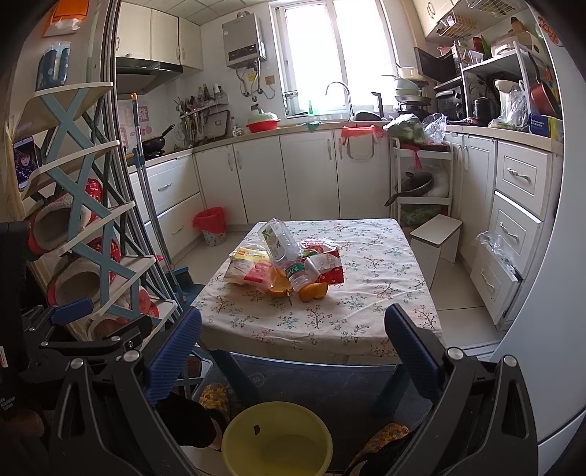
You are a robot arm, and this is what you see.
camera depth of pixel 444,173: 43.6 inches
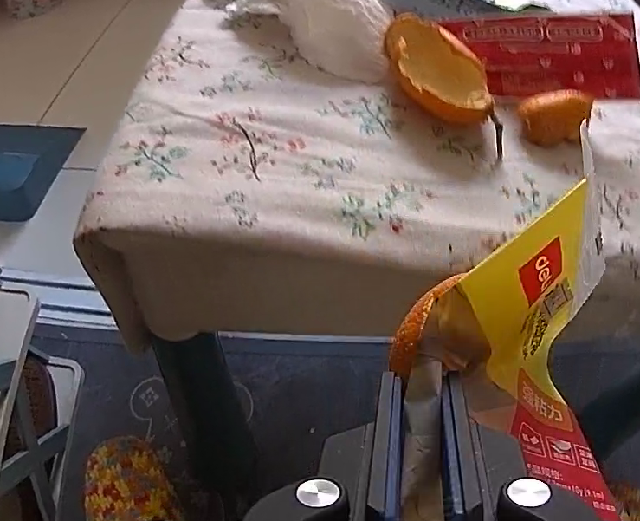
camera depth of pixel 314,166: 10.4 inches
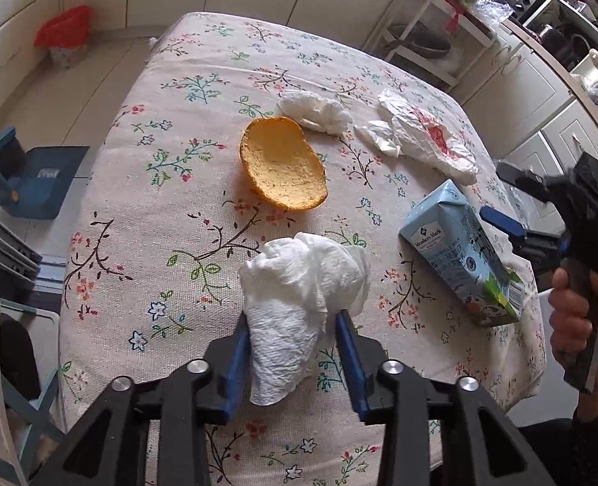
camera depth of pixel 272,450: 3.9 inches
